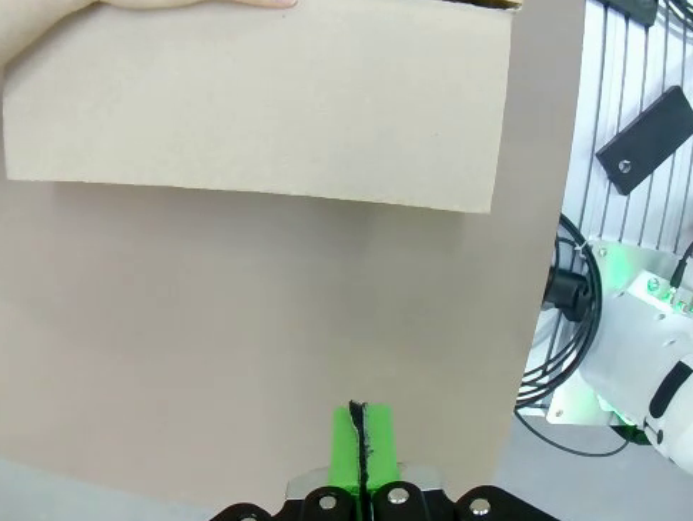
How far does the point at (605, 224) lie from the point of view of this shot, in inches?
24.0 inches

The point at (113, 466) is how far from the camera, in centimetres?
41.5 centimetres

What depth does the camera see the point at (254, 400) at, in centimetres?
42.6 centimetres

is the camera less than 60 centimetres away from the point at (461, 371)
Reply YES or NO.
YES

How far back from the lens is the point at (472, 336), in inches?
17.6 inches

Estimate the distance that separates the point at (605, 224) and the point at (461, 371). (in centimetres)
31.5 centimetres

